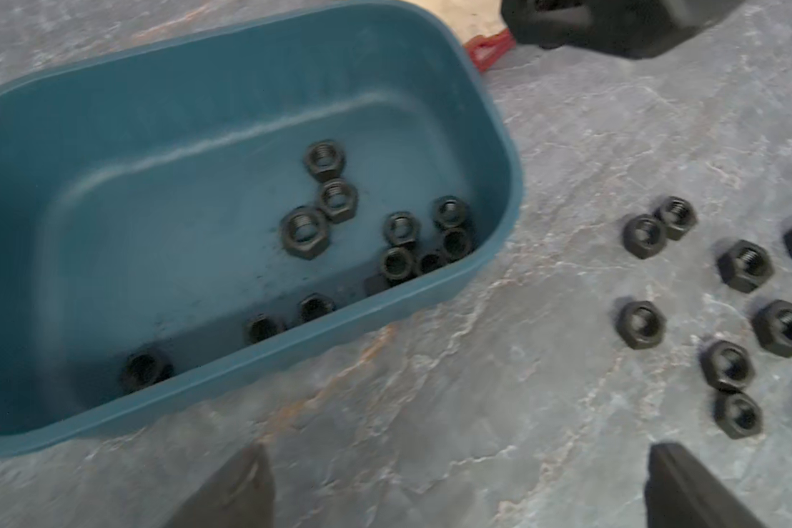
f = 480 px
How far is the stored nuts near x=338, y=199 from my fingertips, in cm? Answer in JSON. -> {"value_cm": 19.7}
